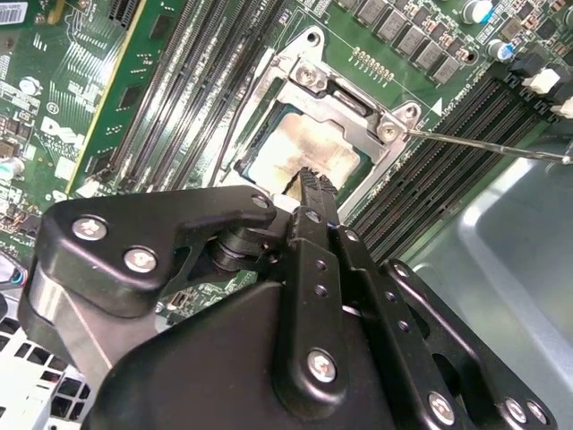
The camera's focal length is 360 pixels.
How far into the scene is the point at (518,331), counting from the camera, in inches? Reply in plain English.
The point at (518,331) sits 5.6 in from the camera.
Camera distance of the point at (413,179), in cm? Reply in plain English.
The range from the camera to the point at (413,179) is 18.2 cm.
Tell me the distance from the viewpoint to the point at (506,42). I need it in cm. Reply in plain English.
The estimated depth of the point at (506,42) from the camera is 14.8 cm.
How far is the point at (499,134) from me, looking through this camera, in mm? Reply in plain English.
From where the picture was taken, the point at (499,134) is about 168 mm away.
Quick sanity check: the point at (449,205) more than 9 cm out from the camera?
yes
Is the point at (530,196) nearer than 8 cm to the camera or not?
no
